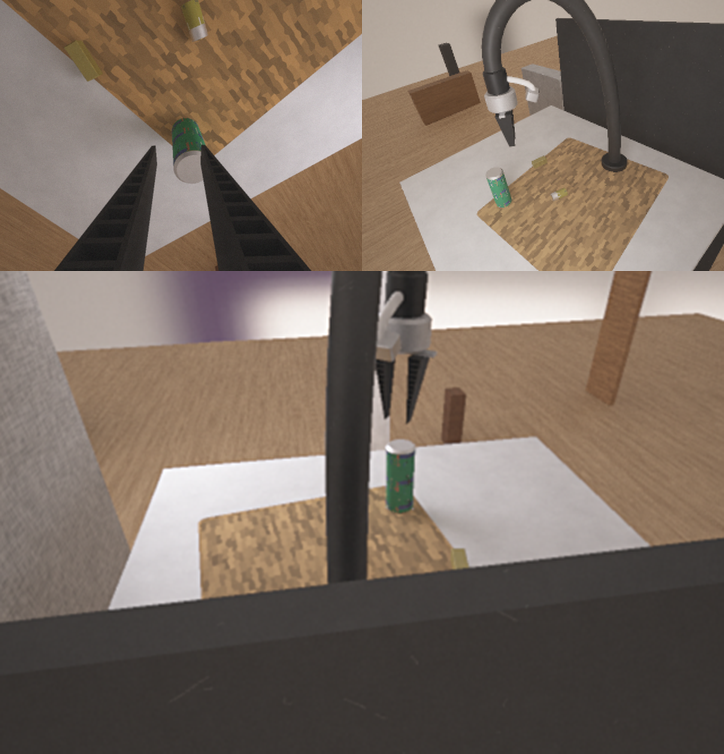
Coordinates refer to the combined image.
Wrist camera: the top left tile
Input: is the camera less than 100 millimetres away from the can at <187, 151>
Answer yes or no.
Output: no
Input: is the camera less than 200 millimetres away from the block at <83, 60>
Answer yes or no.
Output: no
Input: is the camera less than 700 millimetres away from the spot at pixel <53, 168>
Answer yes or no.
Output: yes
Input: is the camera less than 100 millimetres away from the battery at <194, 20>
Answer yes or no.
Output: no
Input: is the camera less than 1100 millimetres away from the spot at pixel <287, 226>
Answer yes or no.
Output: no
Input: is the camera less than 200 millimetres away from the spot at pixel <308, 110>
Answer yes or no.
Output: no
